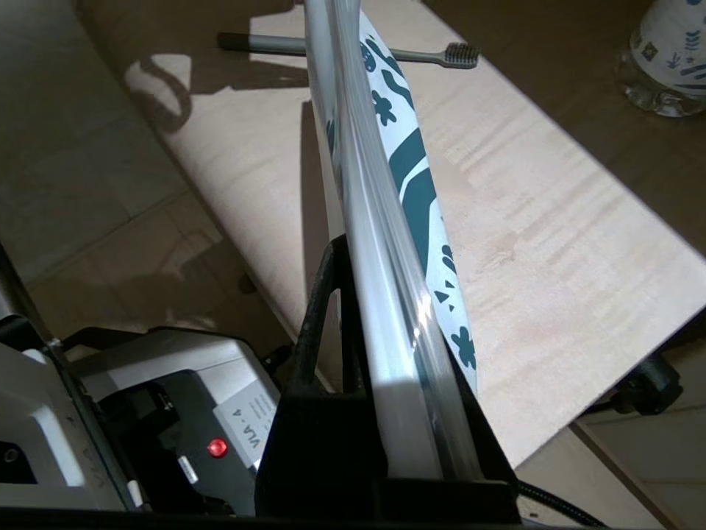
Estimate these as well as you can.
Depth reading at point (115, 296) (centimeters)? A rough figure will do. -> ~103 centimeters
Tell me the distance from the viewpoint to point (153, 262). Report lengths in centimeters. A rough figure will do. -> ~106 centimeters
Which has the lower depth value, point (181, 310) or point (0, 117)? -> point (181, 310)
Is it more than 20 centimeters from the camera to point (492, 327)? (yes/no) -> yes
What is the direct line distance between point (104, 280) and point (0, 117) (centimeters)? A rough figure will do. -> ~60 centimeters
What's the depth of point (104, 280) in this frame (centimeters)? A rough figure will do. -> ~104 centimeters
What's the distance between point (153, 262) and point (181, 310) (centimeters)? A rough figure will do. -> ~14 centimeters
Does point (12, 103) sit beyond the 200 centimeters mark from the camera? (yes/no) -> no
